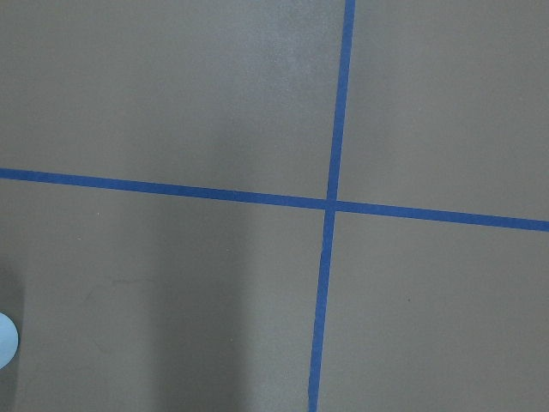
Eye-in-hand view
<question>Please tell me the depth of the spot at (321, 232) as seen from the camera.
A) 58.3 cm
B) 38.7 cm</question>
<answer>B)</answer>
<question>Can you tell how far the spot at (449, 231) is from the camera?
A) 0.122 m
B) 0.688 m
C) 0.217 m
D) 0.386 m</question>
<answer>D)</answer>
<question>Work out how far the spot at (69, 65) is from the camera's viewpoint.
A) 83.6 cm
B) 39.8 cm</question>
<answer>B)</answer>
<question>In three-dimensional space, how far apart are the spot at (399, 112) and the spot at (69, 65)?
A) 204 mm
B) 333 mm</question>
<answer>B)</answer>
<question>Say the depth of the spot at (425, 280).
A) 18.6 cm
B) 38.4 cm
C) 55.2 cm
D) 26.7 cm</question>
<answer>B)</answer>
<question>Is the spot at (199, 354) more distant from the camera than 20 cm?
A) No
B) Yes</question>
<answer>B)</answer>
